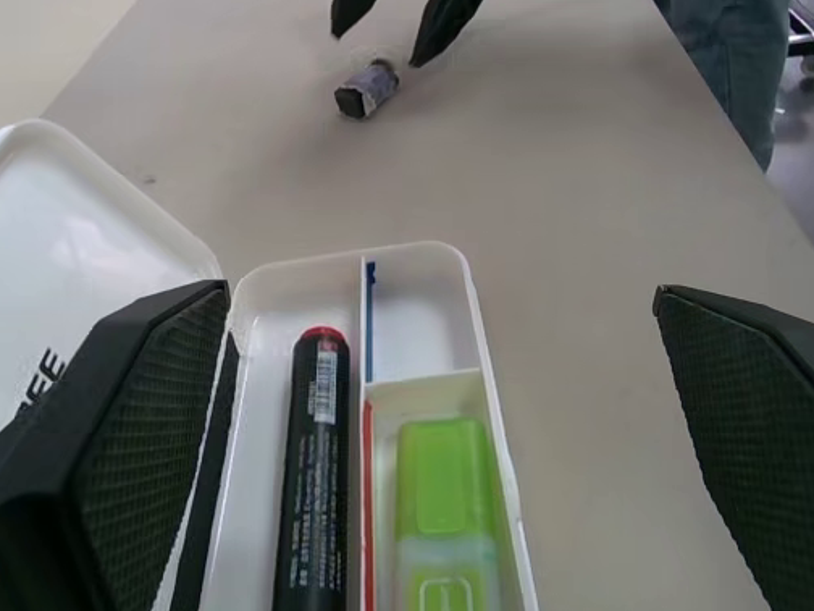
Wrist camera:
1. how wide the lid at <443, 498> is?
25 mm
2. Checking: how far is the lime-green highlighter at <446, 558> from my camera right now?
158 mm
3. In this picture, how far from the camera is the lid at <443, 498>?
169 mm
